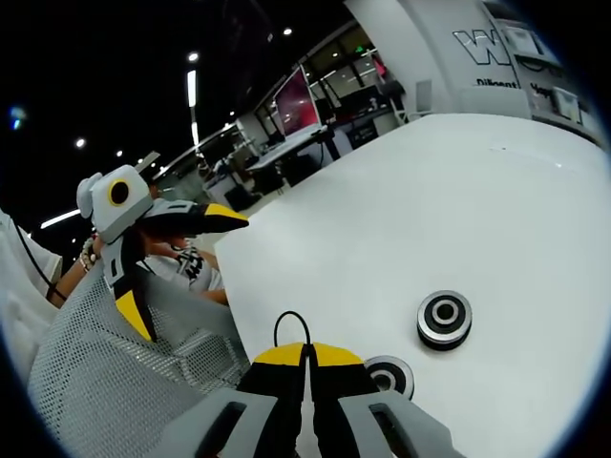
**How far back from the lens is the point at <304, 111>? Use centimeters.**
59.0 centimeters, roughly.

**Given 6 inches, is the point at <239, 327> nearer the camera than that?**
No

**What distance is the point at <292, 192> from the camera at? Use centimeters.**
Close to 52.8 centimeters.

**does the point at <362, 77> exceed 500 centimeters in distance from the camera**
No

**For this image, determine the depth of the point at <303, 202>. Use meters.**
Maybe 0.428 meters.

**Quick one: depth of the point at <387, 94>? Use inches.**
It's 68.5 inches away.

